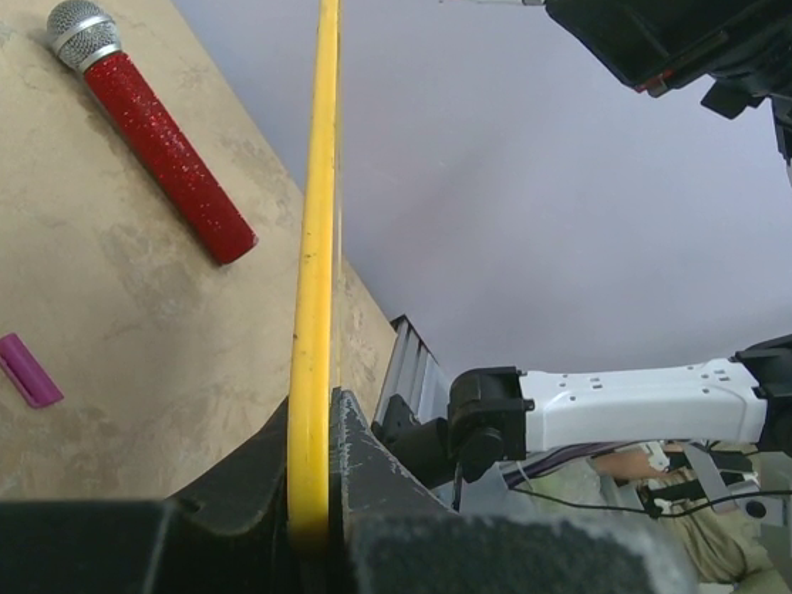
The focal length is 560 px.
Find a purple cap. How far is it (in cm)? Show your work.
Position in the image: (16, 361)
Edges: (0, 338), (49, 404)
Size in pixels = √((49 - 0)² + (404 - 338)²) = 82 px
True size ≈ 4.1 cm
Depth = focal length × true size / size in pixels = 560 × 4.1 / 82 = 28.0 cm
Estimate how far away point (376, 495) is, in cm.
8.0
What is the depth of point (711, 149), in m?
0.66
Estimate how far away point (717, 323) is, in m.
0.74
